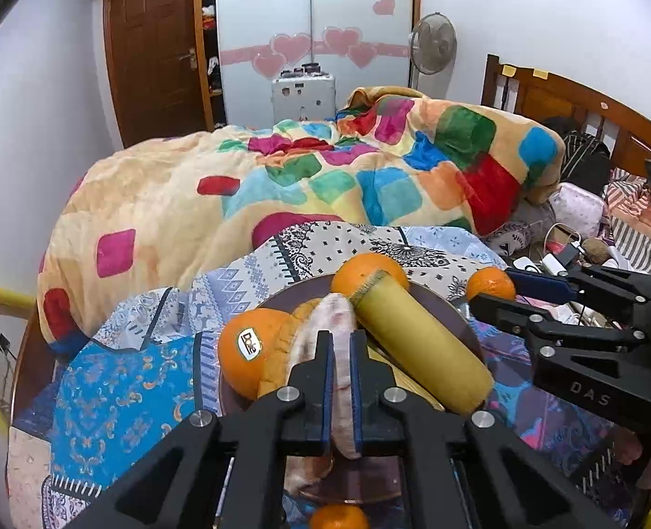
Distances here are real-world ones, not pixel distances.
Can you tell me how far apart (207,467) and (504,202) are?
1.940 ft

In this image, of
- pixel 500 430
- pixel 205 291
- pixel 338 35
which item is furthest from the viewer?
pixel 338 35

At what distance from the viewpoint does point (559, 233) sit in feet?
2.105

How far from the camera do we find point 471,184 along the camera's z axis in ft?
1.668

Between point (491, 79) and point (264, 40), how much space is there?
4.543 feet

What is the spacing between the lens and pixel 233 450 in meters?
0.065

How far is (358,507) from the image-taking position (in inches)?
4.43

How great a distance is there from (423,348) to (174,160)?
724 millimetres

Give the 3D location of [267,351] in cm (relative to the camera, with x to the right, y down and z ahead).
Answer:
(-3.4, 4.9, 15.5)

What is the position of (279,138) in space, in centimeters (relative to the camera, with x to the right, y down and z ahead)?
(-14.5, -38.3, 79.9)

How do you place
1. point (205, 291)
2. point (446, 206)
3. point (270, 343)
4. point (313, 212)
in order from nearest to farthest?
point (270, 343) < point (205, 291) < point (313, 212) < point (446, 206)

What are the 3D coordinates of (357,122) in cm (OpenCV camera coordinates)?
(10.5, -49.8, 90.3)

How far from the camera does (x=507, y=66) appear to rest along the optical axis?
3.130 ft

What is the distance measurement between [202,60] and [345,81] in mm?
972

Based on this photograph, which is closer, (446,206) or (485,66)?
(446,206)

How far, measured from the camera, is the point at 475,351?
0.183m

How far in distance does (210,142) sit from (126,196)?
13.12 inches

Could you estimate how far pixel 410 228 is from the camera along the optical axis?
44.7cm

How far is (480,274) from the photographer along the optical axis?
16.1 cm

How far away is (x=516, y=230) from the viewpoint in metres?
0.528

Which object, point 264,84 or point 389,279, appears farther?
point 264,84

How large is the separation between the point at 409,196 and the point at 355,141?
458 millimetres

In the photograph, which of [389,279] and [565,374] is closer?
[565,374]
